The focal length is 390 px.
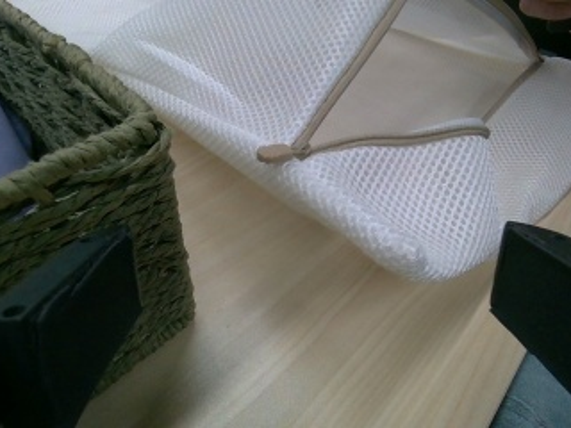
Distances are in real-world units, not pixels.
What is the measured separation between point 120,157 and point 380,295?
6.50 inches

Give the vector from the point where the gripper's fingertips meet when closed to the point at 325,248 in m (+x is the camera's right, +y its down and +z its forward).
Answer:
(0.017, 0.013, 0.121)

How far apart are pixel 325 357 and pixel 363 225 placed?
70mm

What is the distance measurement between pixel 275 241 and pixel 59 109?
132 mm

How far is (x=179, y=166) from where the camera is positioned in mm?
265

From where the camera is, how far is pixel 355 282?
22.2cm

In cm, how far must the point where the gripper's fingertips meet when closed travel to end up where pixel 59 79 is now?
10.1

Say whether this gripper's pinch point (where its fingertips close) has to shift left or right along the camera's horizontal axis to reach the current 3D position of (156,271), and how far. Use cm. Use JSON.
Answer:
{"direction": "left", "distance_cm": 5.5}

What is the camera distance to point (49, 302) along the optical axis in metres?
0.06

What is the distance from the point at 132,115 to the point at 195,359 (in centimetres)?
12.6

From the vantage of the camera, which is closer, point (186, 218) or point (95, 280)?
point (95, 280)

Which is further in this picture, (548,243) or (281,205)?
(281,205)

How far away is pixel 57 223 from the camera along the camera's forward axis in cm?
9.5

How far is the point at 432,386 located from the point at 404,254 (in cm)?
7.2

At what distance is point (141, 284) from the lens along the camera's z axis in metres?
0.14

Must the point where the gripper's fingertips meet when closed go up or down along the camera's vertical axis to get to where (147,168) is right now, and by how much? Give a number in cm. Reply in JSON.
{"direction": "up", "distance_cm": 2.0}

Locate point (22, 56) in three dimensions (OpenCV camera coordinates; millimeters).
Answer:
(-101, -61, 145)

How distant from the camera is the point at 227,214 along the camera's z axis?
242 mm

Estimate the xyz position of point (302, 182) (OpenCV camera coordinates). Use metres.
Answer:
(0.008, -0.015, 0.180)

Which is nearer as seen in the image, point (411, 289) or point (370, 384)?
point (370, 384)

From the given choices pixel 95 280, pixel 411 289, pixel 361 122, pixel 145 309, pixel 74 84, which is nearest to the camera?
pixel 95 280

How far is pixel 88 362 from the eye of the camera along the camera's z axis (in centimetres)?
7.0

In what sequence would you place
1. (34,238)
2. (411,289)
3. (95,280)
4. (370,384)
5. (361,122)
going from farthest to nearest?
(361,122), (411,289), (370,384), (34,238), (95,280)

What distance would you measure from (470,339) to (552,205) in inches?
5.60

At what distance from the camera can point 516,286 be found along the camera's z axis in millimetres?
85

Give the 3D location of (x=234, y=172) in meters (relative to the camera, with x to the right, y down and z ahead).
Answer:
(-0.035, -0.029, 0.268)

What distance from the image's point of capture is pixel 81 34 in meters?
0.35
